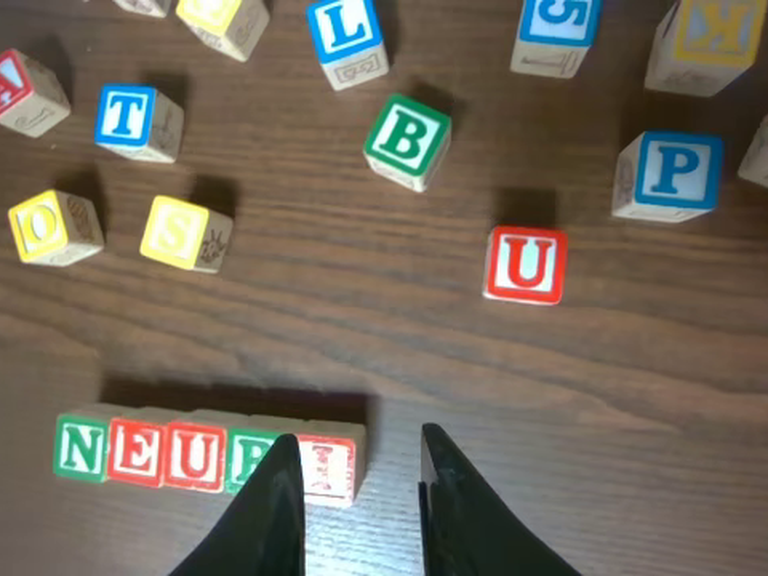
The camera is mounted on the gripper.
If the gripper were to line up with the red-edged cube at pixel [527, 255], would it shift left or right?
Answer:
right
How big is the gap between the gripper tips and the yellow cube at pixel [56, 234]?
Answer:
roughly 23 centimeters
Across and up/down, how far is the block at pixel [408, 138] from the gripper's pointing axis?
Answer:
3 centimeters right and 4 centimeters up
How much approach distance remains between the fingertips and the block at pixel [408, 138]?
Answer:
roughly 16 centimeters
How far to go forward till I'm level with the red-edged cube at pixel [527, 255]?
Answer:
roughly 13 centimeters
